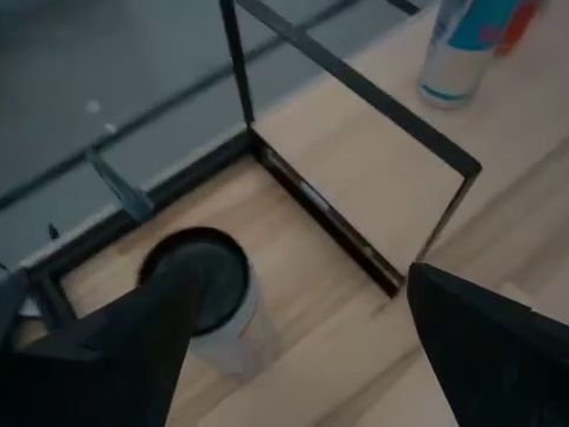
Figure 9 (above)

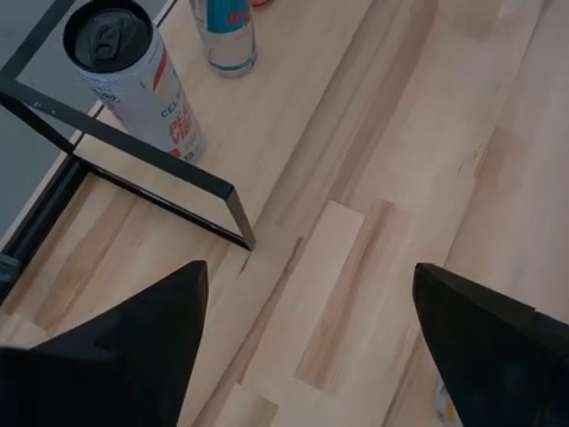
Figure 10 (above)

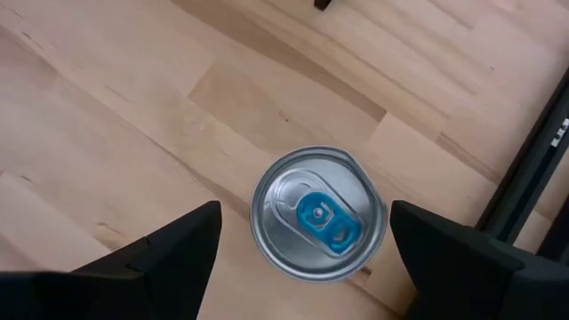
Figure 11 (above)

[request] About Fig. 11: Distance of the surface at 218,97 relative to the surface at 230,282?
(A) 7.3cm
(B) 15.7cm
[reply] B
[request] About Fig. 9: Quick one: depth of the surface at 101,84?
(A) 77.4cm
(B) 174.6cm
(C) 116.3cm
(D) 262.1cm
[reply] B
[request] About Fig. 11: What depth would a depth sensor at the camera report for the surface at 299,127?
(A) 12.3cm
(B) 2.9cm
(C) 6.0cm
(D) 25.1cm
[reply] D
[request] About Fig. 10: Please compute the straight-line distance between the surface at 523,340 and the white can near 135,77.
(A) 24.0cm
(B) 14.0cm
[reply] A
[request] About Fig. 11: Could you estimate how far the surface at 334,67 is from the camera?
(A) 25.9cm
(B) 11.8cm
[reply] A
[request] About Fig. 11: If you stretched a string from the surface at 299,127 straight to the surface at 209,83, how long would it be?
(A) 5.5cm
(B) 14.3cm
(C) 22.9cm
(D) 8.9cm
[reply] D
